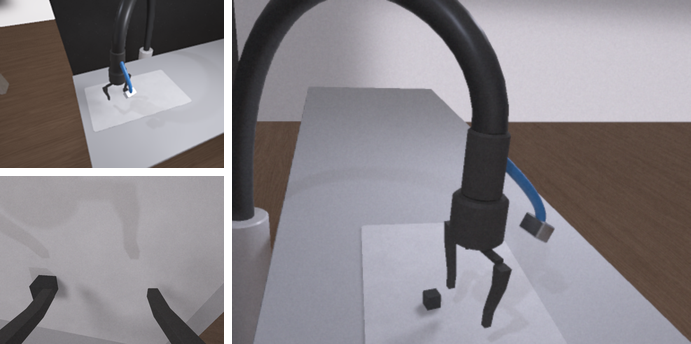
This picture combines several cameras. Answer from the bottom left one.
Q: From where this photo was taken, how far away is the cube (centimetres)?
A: 14
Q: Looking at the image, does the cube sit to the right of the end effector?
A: no
